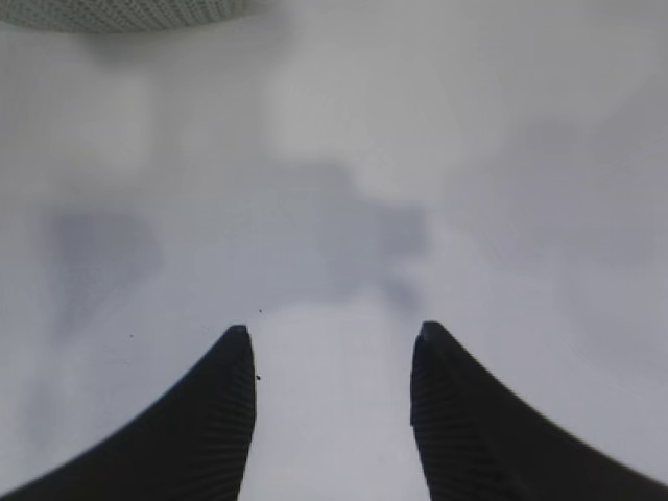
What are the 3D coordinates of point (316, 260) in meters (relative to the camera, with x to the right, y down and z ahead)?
(-0.009, 0.013, 0.230)

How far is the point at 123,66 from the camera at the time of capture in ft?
0.773

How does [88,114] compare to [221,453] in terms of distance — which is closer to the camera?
[221,453]

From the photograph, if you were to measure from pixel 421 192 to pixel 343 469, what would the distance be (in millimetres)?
126

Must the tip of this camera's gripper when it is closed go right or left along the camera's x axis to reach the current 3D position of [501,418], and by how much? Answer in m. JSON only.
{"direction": "right", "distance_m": 0.026}

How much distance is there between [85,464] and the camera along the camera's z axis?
0.067 meters

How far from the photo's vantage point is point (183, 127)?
0.234 metres

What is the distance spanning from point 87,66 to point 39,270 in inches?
3.71

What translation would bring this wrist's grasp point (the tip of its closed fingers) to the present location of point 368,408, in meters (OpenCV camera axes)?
(0.016, 0.052, 0.104)

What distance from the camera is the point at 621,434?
8.97 inches

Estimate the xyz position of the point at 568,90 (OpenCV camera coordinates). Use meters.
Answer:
(0.109, -0.066, 0.242)

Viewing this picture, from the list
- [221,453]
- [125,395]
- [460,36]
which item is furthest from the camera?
[460,36]

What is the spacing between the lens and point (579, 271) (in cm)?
23.4

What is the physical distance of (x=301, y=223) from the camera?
232 mm

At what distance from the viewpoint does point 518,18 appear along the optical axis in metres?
0.244

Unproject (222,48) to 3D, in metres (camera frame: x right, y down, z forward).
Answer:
(-0.052, -0.084, 0.238)

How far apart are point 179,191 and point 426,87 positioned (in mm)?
123

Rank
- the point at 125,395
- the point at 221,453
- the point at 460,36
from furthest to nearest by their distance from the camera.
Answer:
the point at 460,36 → the point at 125,395 → the point at 221,453

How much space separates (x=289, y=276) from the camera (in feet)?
0.752

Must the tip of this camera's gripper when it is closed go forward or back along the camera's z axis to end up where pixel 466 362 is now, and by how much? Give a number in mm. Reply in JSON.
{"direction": "back", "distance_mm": 25}

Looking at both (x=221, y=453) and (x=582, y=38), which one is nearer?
(x=221, y=453)

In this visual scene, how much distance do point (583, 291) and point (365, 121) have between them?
12.6 centimetres

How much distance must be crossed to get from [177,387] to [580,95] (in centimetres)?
22.8

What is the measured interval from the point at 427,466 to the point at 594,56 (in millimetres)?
215

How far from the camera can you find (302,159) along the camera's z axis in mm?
235

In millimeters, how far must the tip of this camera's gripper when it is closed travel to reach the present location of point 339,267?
110

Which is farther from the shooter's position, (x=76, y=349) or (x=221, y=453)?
(x=76, y=349)
